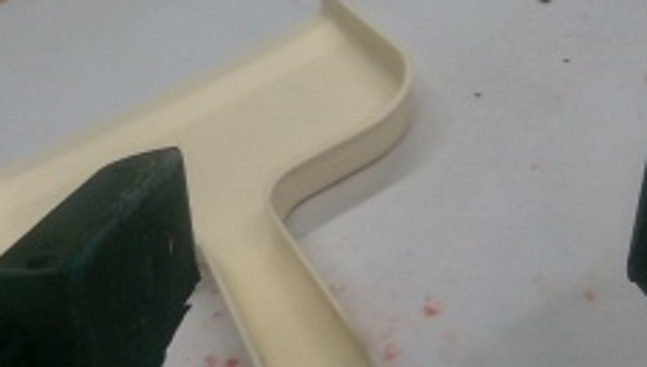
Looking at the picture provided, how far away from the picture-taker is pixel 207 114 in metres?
0.270

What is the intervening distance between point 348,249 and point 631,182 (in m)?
0.095

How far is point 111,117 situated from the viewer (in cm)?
28.6

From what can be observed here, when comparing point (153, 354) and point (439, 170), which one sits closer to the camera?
point (153, 354)

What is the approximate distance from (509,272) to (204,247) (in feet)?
0.338

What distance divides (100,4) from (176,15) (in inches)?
2.28

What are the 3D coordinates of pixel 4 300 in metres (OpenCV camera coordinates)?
(-0.037, 0.014, 0.074)

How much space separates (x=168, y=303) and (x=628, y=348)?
0.404ft

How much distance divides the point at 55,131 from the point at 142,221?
0.220 m

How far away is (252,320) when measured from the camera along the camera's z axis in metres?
0.192

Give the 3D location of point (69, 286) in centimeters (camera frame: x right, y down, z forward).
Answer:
(-2.9, 1.2, 7.2)

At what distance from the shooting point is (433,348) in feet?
0.558

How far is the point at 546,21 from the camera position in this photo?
0.259 metres

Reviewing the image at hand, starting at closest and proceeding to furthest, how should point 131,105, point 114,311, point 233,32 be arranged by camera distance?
point 114,311, point 131,105, point 233,32

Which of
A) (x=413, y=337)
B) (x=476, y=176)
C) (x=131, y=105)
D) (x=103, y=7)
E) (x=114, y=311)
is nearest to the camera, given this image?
(x=114, y=311)

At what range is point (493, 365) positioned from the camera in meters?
0.162

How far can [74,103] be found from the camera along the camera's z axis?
299 millimetres

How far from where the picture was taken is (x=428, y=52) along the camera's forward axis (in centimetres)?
26.4

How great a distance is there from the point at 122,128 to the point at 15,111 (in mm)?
66

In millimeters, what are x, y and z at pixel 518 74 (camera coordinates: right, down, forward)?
(77, -43, 240)

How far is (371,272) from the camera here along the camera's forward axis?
19.3 cm

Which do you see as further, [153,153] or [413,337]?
[413,337]

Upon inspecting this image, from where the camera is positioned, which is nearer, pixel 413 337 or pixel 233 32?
pixel 413 337
